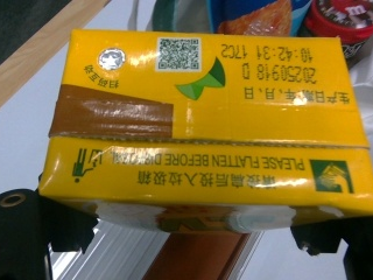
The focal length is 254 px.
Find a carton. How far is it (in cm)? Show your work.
Pixel: (207, 117)
Edges: (50, 127), (367, 140)
Apparent size = sqrt((367 - 50)**2 + (140 - 127)**2) = 317 px
Actual size ~ 8.3 cm
Distance = focal length * actual size / apparent size = 254 * 8.3 / 317 = 6.7 cm
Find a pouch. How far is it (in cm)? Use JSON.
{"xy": [257, 14], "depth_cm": 21.1}
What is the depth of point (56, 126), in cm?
6.8
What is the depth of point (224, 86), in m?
0.07
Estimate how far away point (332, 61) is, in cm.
7.3
